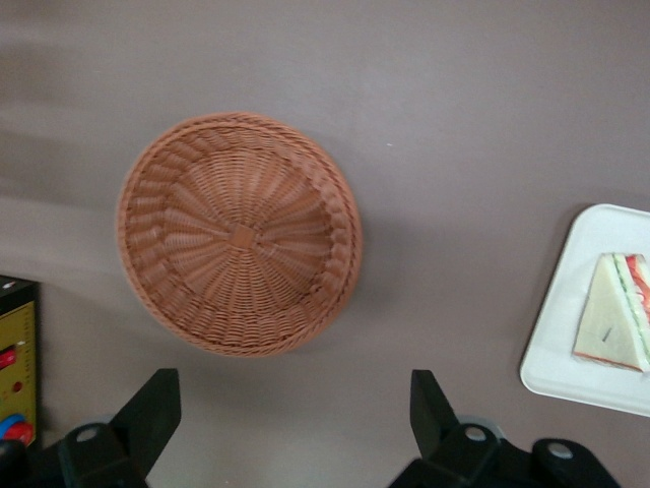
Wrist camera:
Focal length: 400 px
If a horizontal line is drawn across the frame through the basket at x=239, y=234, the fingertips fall below it.
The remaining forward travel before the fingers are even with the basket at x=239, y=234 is 0.347 m.
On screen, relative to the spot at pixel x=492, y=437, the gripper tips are higher.
